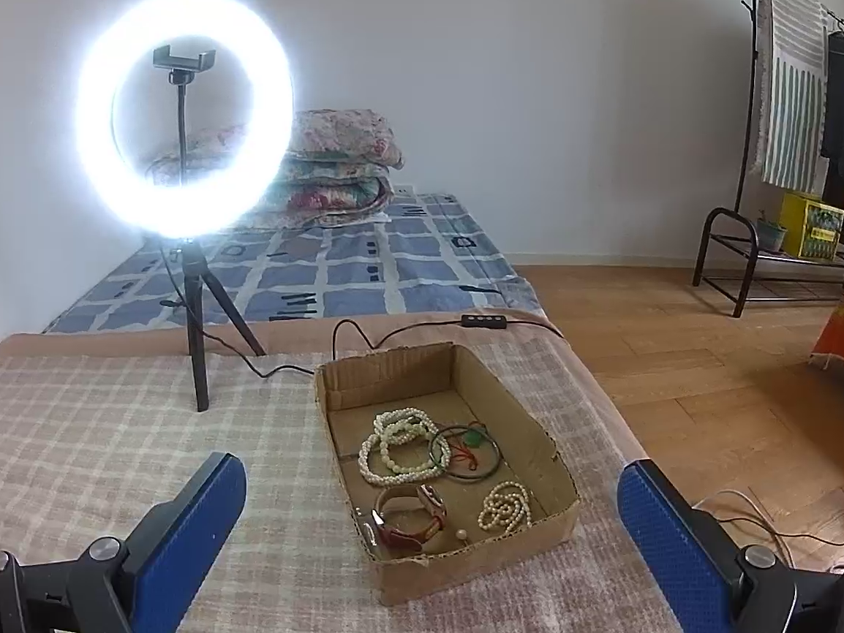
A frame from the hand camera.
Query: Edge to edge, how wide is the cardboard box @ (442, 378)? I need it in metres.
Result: About 0.188 m across.
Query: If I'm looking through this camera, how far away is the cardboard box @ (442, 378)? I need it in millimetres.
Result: 524 mm or so.
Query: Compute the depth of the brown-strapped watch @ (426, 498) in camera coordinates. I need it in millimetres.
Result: The depth is 348 mm.
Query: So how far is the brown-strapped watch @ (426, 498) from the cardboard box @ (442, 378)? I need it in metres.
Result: Around 0.193 m.
